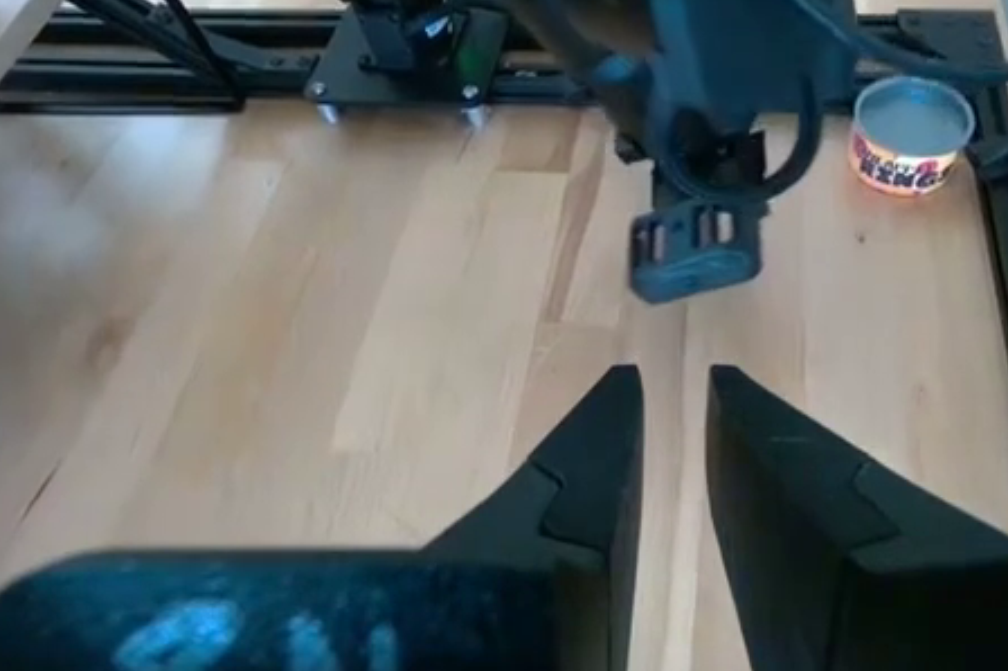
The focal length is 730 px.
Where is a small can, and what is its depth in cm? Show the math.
Location: (912, 127)
Edge pixels: (854, 128), (963, 146)
Size in the image = √((963 − 854)² + (146 − 128)²) = 110 px
True size ≈ 5.8 cm
Distance from the camera = focal length × true size ÷ size in the image = 730 × 5.8 ÷ 110 = 38.5 cm
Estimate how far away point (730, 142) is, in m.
0.314
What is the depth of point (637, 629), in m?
0.306
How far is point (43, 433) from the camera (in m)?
0.388
